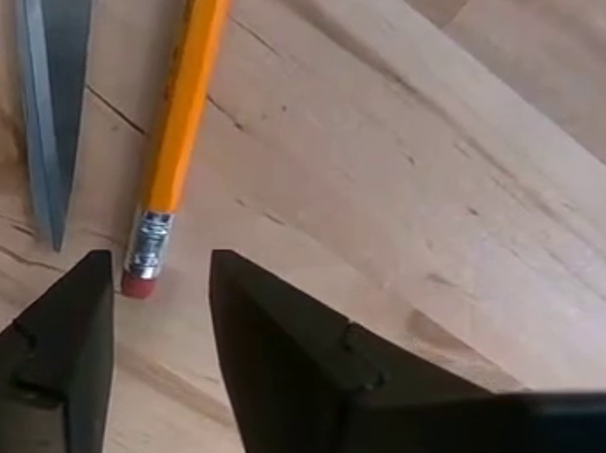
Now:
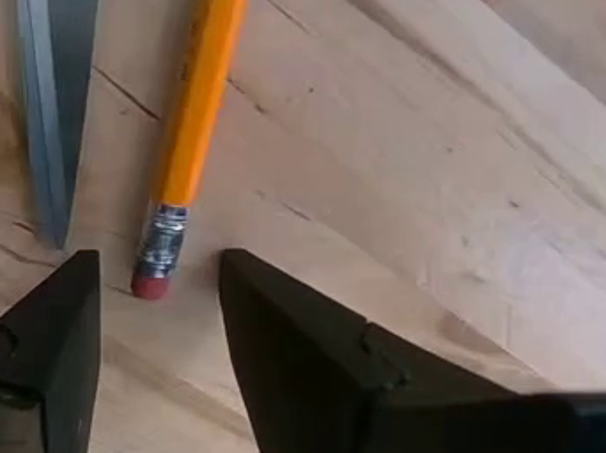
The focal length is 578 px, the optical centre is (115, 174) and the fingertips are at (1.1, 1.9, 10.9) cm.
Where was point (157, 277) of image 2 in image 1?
[144, 277]
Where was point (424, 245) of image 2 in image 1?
[392, 248]
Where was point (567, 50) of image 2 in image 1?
[517, 72]
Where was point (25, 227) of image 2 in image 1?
[26, 231]
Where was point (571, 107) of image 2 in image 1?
[521, 121]
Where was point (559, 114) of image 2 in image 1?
[509, 127]
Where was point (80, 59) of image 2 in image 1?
[74, 81]
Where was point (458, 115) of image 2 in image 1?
[418, 129]
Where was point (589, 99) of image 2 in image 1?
[537, 115]
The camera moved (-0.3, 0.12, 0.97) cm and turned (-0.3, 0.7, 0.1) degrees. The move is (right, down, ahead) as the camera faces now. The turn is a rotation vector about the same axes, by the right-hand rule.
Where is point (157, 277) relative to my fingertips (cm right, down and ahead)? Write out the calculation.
In image 1: (144, 277)
Lens distortion: small
Without the rotation = (144, 277) rotated by (0.3, -0.7, -0.1) degrees = (137, 274)
Shift in x = 137 − 157 = -20 px
Pixels from centre = 137 − 115 = 22 px
Depth = (focal length × move right − pixels from centre × move ahead) / shift = (578 × (-0.3) − 22 × 0.97) / (-20) = (-173.4 − 21.34) / (-20) = -194.74 / (-20) = 9.7 cm
Right of the camera = (x − centre x) × depth / focal length = (157 − 115) × 9.7 / 578 = 0.7 cm
Down from the camera = (y − centre y) × depth / focal length = (277 − 174) × 9.7 / 578 = 1.7 cm
Offset = (right, down, depth) − fingertips = (0.7, 1.7, 9.7) − (1.1, 1.9, 10.9) = (-0.4, -0.2, -1.2) cm
Between the fingers? yes
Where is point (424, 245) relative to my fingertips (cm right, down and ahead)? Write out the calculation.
In image 1: (392, 248)
Lens distortion: small
Without the rotation = (392, 248) rotated by (0.3, -0.7, -0.1) degrees = (383, 244)
Shift in x = 383 − 424 = -41 px
Pixels from centre = 383 − 115 = 268 px
Depth = (focal length × move right − pixels from centre × move ahead) / shift = (578 × (-0.3) − 268 × 0.97) / (-41) = (-173.4 − 259.96) / (-41) = -433.36 / (-41) = 10.6 cm
Right of the camera = (x − centre x) × depth / focal length = (424 − 115) × 10.6 / 578 = 5.7 cm
Down from the camera = (y − centre y) × depth / focal length = (245 − 174) × 10.6 / 578 = 1.3 cm
Offset = (right, down, depth) − fingertips = (5.7, 1.3, 10.6) − (1.1, 1.9, 10.9) = (4.6, -0.6, -0.3) cm
Between the fingers? maybe
